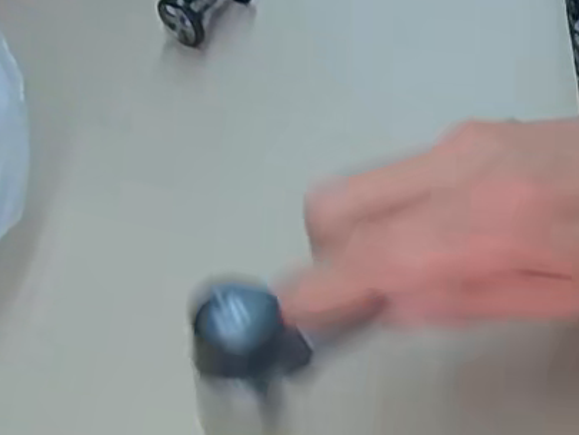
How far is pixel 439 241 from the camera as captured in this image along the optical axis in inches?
8.73

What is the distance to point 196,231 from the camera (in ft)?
1.367

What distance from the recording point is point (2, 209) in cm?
35.5

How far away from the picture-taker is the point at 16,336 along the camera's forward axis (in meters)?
0.362

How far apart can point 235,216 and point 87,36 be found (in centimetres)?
18.9

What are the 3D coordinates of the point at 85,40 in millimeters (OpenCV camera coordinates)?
(-121, -107, 551)

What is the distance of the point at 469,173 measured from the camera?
224 millimetres

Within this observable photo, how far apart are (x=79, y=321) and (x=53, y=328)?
1.0 cm

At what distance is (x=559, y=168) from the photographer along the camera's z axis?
221 mm

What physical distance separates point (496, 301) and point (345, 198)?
0.053 m

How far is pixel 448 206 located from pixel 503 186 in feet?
0.053

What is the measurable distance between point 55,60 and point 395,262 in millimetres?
387

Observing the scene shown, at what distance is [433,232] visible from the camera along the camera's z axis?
222 mm

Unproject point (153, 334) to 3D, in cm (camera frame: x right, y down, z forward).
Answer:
(-5.6, 5.1, 36.7)

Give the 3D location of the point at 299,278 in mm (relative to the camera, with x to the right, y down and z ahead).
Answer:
(4, 18, 240)

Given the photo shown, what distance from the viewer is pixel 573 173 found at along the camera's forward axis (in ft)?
0.727

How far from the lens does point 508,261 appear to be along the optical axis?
0.221 m
